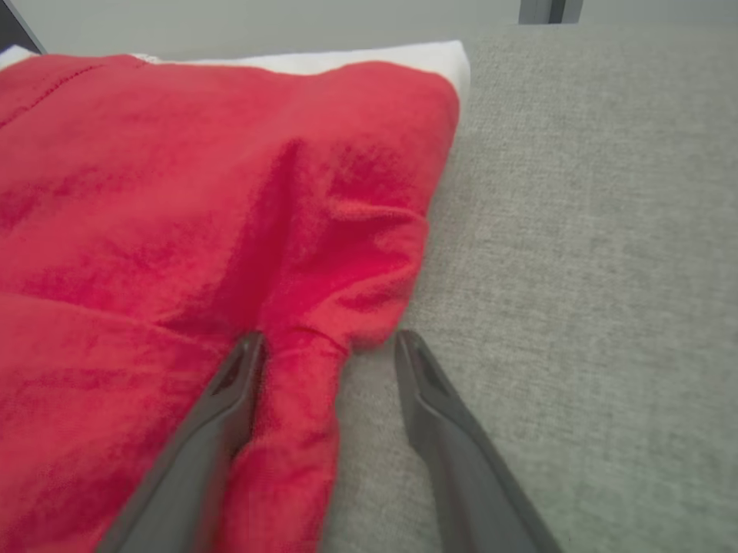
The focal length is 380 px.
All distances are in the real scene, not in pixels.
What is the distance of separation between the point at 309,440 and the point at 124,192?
0.086 meters

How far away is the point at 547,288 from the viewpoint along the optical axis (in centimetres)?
10.4

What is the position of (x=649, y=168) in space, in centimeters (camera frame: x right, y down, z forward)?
(8.5, -3.3, 12.8)

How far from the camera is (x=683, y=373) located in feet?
0.283

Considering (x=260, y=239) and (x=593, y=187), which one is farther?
(x=593, y=187)

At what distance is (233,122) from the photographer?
0.115 metres

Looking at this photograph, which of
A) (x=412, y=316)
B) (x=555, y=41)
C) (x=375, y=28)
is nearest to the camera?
(x=412, y=316)

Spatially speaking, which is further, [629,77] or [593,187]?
[629,77]

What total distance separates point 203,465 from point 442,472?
44 millimetres

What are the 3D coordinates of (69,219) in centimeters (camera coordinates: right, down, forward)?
(-8.4, -1.6, 9.8)

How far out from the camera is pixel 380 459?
83mm

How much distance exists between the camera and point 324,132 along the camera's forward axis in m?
0.095

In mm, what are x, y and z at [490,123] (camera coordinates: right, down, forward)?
(46, -59, 158)

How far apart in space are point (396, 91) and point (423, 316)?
0.198ft

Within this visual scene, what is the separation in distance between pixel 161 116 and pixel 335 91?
0.055 metres

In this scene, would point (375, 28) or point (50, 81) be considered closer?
point (50, 81)

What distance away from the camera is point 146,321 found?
3.37 inches

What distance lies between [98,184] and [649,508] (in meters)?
0.151

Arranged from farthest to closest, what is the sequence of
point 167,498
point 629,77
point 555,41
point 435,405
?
1. point 555,41
2. point 629,77
3. point 435,405
4. point 167,498

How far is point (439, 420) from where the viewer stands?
7.6 centimetres

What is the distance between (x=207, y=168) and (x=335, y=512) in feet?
0.304

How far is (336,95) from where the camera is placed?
10.5cm

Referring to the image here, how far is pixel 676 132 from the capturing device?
13.9cm
